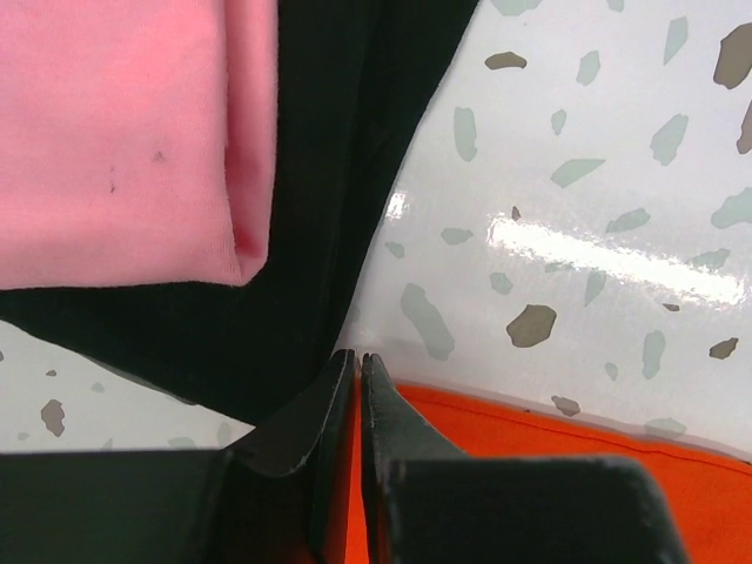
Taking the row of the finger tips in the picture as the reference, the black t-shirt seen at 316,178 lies above it.
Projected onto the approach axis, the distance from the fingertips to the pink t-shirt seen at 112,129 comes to 1.0 in.
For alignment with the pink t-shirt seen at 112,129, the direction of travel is left.
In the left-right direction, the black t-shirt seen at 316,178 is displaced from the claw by 0.5 in left.
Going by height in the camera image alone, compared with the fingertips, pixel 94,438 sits lower.
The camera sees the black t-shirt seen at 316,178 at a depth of 5.4 in.
